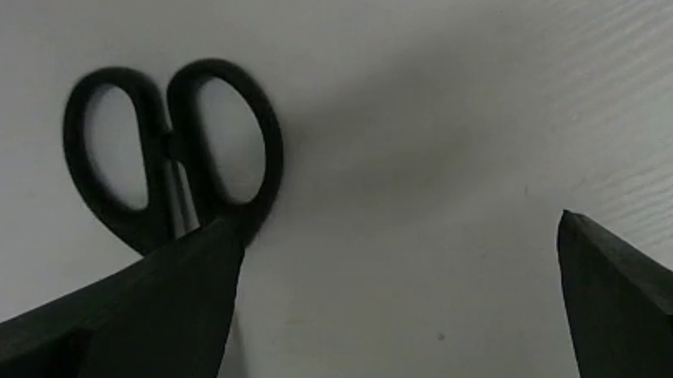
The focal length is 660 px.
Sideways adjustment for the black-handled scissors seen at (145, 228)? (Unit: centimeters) Left: 7.7 centimeters
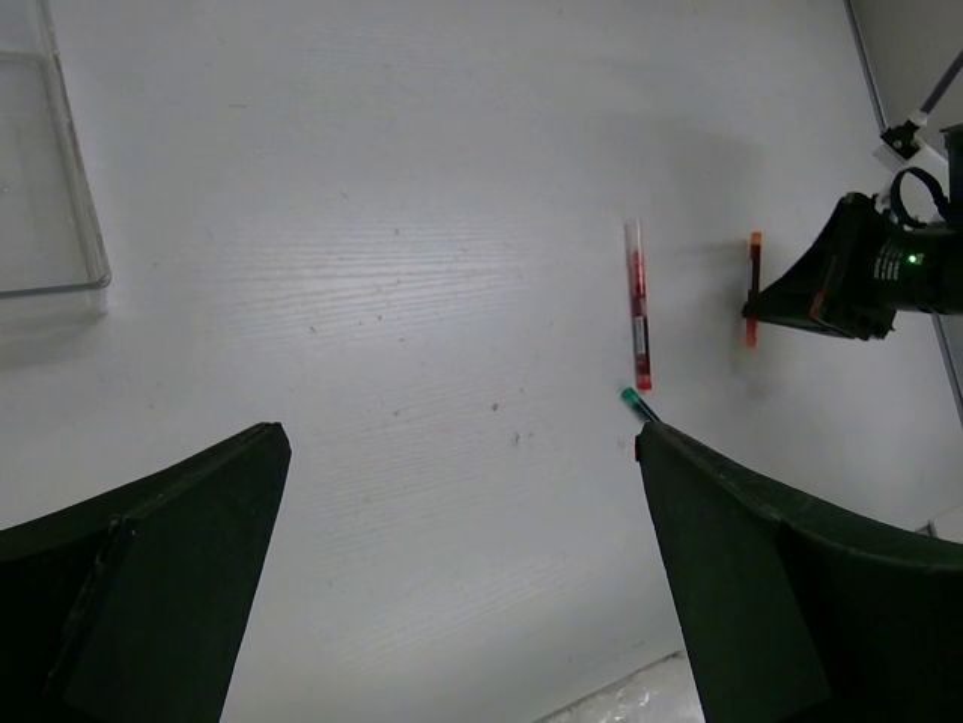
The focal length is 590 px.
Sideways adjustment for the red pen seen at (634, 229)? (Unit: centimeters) Right: 13.0 centimeters
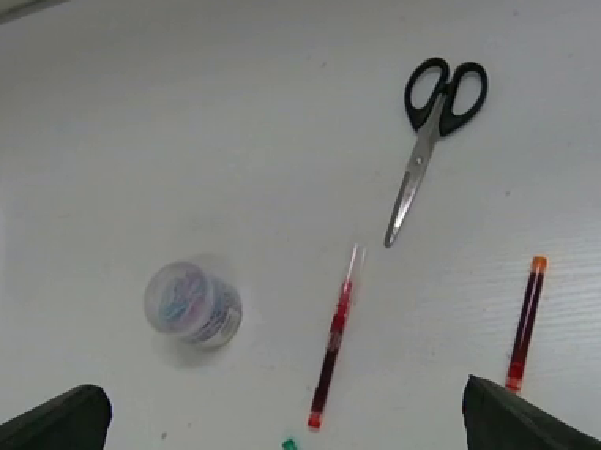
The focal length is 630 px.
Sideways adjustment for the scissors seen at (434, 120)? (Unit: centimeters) Right: 10.7 centimeters
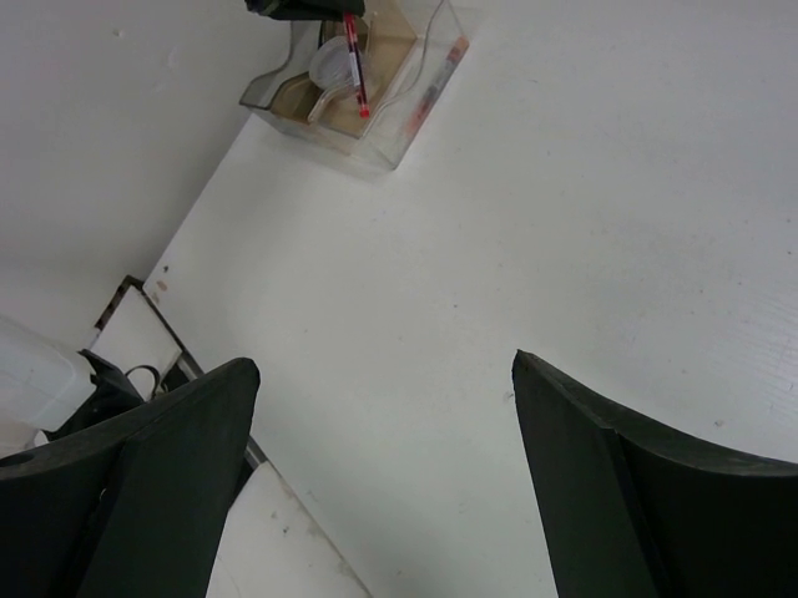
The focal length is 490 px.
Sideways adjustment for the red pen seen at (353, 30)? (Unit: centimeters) Left: 3.8 centimeters
